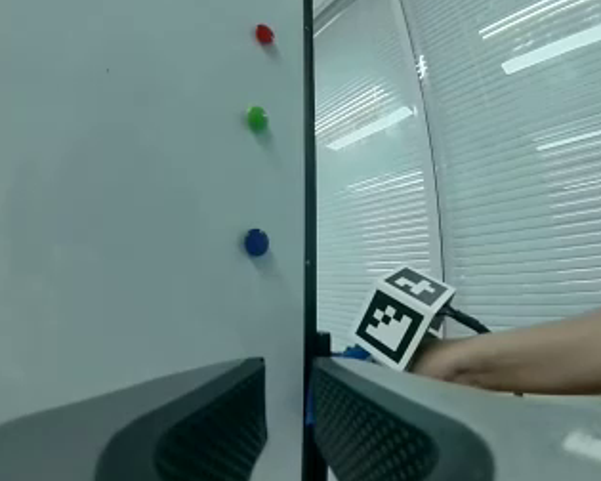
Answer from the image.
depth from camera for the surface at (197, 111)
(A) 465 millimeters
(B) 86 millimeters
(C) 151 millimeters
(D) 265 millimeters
D
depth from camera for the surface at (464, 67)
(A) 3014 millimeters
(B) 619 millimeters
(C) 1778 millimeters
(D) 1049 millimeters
B
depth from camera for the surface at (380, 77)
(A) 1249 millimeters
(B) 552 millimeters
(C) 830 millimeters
C
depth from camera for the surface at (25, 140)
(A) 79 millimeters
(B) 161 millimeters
B
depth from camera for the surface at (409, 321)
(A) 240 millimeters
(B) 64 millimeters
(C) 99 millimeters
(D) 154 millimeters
A
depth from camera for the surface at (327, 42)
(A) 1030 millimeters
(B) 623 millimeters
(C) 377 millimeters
A
